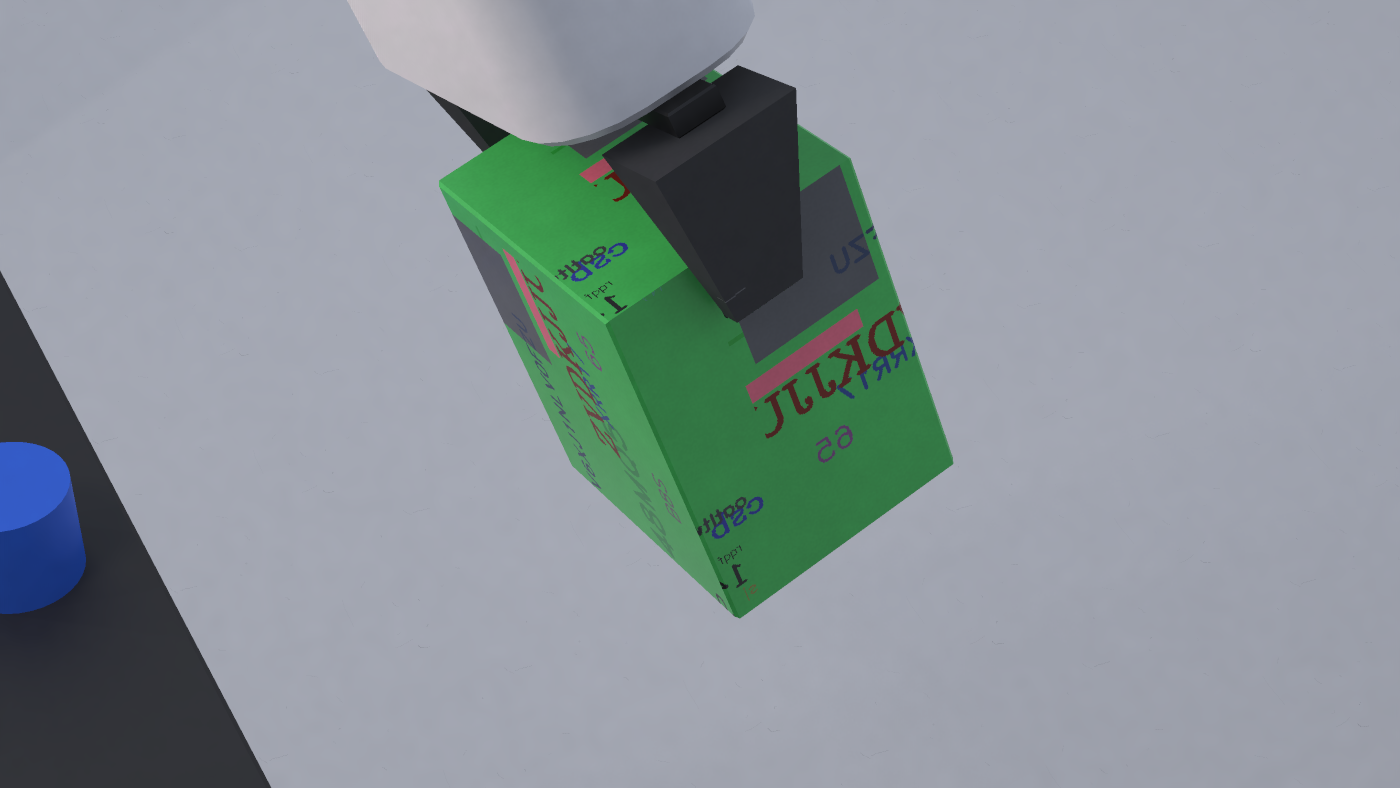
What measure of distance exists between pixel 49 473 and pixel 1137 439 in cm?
165.6

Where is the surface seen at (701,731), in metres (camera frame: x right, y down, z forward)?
(0.001, 0.281, 2.172)

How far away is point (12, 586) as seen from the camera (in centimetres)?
93.0

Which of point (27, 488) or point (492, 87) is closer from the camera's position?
point (492, 87)

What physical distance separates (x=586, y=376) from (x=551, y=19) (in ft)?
0.350

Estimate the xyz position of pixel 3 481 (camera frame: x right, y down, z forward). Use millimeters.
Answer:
(-249, 31, 933)

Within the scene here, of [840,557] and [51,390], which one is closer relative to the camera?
[51,390]

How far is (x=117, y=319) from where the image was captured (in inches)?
101.51

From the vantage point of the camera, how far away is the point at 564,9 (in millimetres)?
508

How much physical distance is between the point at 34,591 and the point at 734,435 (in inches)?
17.20

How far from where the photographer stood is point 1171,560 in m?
2.336

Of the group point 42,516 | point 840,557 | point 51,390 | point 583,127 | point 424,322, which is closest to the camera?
point 583,127

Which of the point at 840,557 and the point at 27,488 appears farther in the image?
the point at 840,557

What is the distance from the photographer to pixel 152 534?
7.692ft

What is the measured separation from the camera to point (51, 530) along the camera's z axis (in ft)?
3.035

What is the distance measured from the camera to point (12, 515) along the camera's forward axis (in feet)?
3.016

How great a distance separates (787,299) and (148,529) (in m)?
1.858

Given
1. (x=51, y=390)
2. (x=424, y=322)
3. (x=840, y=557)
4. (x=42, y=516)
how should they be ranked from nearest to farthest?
(x=42, y=516), (x=51, y=390), (x=840, y=557), (x=424, y=322)

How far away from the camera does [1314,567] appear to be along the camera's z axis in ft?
7.648

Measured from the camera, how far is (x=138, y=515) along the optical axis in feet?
7.754

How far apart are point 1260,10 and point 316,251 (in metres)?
1.152

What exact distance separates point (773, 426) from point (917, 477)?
49 mm

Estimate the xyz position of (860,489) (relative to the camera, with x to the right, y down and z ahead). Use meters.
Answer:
(0.038, 0.022, 0.609)
